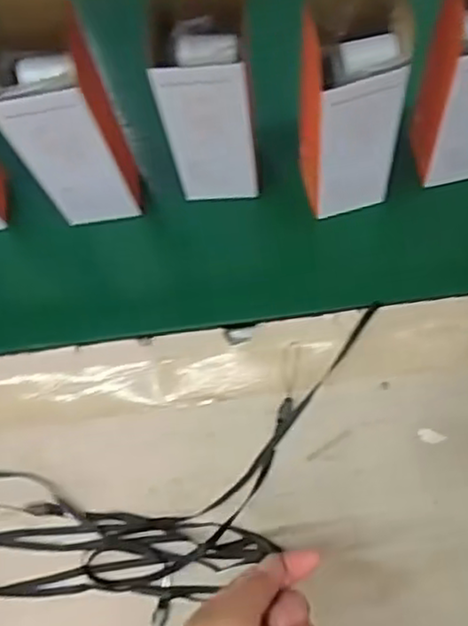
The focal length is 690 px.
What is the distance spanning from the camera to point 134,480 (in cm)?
55.6

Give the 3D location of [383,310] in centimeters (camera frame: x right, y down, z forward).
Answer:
(12.5, -0.1, 56.9)

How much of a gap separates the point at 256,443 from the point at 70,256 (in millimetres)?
265

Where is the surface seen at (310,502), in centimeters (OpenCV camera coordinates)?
(6.2, 15.2, 54.2)

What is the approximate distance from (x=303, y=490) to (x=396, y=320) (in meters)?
0.159

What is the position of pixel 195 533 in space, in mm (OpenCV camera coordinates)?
(-29, 172, 531)

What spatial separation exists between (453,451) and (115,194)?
349 mm

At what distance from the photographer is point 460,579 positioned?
0.514 m

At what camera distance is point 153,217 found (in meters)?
0.657

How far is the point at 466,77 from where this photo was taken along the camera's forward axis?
48.0cm

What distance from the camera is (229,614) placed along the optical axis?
34.9 centimetres

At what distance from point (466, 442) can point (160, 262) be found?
1.096 ft

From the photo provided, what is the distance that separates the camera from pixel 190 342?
1.909ft

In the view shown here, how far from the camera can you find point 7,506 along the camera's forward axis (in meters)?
0.558

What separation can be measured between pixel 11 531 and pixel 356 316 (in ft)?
1.067

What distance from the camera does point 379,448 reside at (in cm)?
55.3

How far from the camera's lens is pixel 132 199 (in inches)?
24.31

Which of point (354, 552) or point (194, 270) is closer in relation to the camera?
point (354, 552)

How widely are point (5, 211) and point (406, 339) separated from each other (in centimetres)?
36.7

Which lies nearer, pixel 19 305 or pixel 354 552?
pixel 354 552
